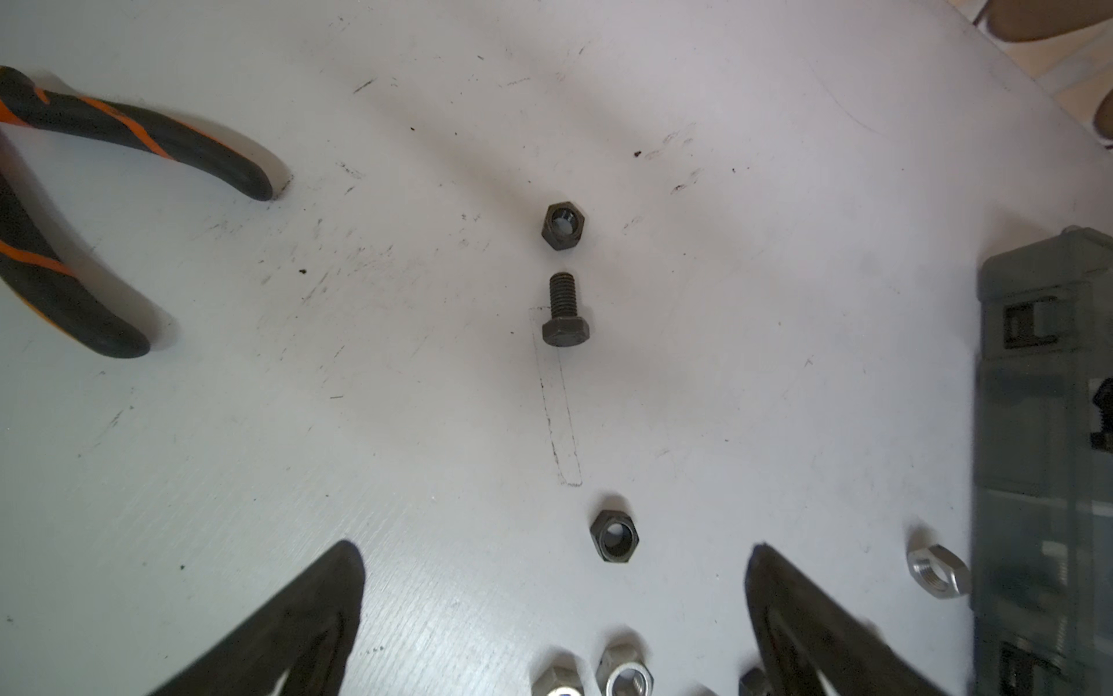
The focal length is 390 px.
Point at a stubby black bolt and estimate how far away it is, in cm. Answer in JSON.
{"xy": [566, 329], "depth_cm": 18.9}
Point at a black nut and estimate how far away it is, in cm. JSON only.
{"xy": [612, 528], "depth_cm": 19.7}
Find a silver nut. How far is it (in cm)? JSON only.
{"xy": [937, 569], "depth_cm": 22.0}
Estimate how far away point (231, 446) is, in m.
0.173
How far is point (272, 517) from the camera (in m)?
0.173
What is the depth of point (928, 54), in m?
0.293
